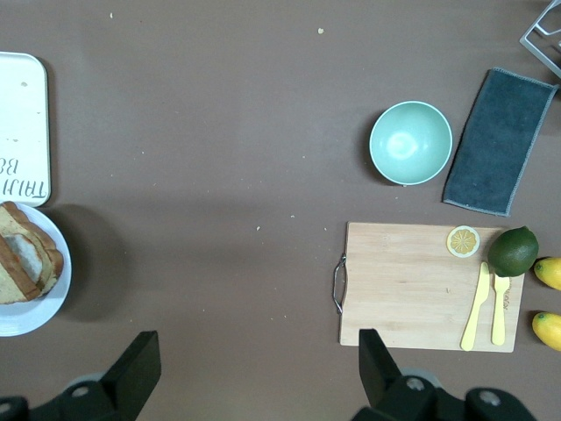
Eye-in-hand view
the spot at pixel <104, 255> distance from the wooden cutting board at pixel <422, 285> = 59 centimeters
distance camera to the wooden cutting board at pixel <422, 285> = 62 centimeters
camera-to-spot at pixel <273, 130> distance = 60 centimeters
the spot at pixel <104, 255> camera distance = 64 centimeters
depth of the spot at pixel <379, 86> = 58 centimeters
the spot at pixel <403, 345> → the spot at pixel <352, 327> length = 10 centimeters
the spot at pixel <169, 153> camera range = 61 centimeters
